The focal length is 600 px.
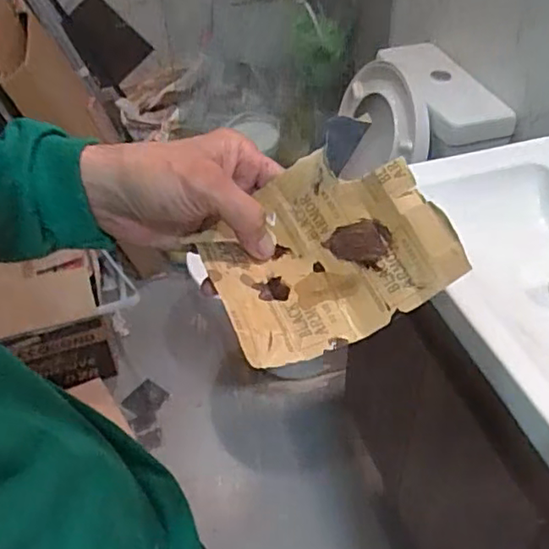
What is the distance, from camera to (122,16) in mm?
2148

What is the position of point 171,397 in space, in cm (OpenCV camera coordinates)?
(-27.2, 32.5, 163.4)

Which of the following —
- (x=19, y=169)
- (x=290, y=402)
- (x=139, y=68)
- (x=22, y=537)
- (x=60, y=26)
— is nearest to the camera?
(x=22, y=537)

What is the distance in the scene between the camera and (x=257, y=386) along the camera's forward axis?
64.88 inches

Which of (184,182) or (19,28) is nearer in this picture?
(184,182)

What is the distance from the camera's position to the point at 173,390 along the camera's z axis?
1688 millimetres

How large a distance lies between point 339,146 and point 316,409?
1262 millimetres

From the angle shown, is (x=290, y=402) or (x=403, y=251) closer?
(x=403, y=251)

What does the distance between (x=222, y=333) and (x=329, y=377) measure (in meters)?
0.357

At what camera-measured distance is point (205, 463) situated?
1539 millimetres

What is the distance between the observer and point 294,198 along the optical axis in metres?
0.364

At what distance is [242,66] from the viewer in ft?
6.920

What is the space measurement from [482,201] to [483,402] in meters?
0.322

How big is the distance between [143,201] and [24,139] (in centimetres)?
7.8

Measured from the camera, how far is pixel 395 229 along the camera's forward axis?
332 millimetres

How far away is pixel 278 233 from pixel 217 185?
5.5 centimetres

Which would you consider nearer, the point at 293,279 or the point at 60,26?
the point at 293,279

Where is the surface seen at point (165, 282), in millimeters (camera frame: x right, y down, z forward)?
(-334, 23, 1888)

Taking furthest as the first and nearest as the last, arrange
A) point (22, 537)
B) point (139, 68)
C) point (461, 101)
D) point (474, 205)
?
point (139, 68)
point (461, 101)
point (474, 205)
point (22, 537)

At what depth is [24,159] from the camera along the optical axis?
34.4 centimetres

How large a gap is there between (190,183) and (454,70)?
3.757 ft

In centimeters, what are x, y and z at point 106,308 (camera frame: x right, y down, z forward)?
(-41.2, 8.1, 151.4)

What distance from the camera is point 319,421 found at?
1.517m
